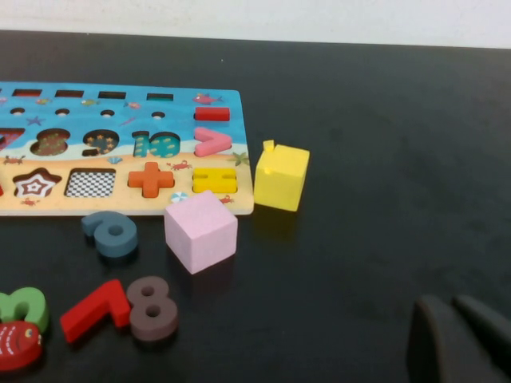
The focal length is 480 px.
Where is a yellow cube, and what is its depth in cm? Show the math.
Position in the image: (281, 171)
Opposite edges: (272, 207), (286, 146)
Span in pixels = √((286 - 272)² + (207 - 146)²) = 63 px
True span ≈ 4.4 cm
Depth = focal length × true span / span in pixels = 480 × 4.4 / 63 = 33.5 cm
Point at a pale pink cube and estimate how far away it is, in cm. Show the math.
Position in the image: (201, 227)
Opposite edges: (168, 246), (232, 214)
Span in pixels = √((232 - 168)² + (246 - 214)²) = 72 px
True span ≈ 4.4 cm
Depth = focal length × true span / span in pixels = 480 × 4.4 / 72 = 29.3 cm
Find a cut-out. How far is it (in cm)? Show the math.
Position in the image: (88, 183)
Opposite edges: (68, 183), (113, 183)
Span in pixels = 113 - 68 = 45 px
True span ≈ 3.0 cm
Depth = focal length × true span / span in pixels = 480 × 3.0 / 45 = 32.0 cm
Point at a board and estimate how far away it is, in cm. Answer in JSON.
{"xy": [75, 139], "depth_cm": 37.0}
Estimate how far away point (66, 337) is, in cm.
23.5
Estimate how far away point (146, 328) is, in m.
0.234
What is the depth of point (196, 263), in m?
0.273
